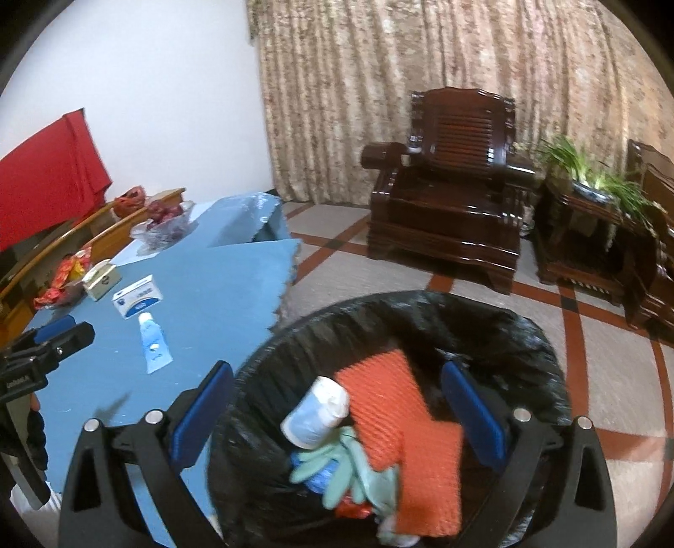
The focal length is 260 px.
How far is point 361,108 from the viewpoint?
5.662 feet

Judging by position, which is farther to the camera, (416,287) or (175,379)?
(416,287)

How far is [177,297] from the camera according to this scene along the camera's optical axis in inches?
17.44

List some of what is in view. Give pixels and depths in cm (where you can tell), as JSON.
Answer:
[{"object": "white cup", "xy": [316, 418], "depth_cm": 24.2}, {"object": "black bag", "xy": [421, 303], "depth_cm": 30.9}, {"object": "plant", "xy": [589, 189]}]

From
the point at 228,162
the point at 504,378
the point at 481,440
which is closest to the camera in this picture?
the point at 481,440

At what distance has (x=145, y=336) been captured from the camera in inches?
13.54

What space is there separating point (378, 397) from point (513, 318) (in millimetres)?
178

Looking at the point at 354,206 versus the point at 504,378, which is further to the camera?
the point at 354,206

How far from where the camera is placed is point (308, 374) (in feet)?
0.98

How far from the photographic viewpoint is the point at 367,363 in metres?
0.31

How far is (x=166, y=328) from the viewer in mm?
373

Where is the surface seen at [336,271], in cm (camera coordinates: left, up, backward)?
(0.7, 8.3, -137.8)

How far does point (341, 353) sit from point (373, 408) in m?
0.08

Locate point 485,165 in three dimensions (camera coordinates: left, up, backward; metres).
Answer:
(-0.900, 0.739, -1.263)

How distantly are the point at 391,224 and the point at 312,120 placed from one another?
4.791 ft

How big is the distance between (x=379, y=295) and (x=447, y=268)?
1081 mm

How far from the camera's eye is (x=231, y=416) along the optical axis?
0.675ft

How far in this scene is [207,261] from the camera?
1.758 ft
